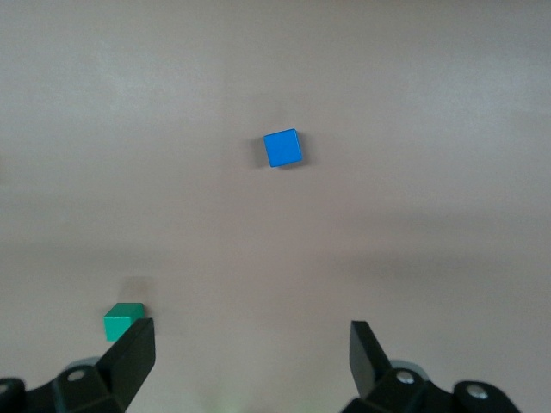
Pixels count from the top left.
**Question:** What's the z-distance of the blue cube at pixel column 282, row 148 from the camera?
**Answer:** About 51 centimetres.

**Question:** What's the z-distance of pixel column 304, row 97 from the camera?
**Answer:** About 54 centimetres.

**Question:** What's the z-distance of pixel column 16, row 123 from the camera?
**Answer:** About 55 centimetres.

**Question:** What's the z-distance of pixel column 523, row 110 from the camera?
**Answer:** About 54 centimetres.

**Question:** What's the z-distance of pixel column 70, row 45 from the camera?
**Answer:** About 52 centimetres.

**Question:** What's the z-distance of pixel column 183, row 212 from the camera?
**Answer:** About 58 centimetres.

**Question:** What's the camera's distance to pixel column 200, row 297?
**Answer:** Pixel column 200, row 297 sits about 61 centimetres away.

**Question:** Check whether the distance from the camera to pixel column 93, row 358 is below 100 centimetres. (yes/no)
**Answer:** Yes

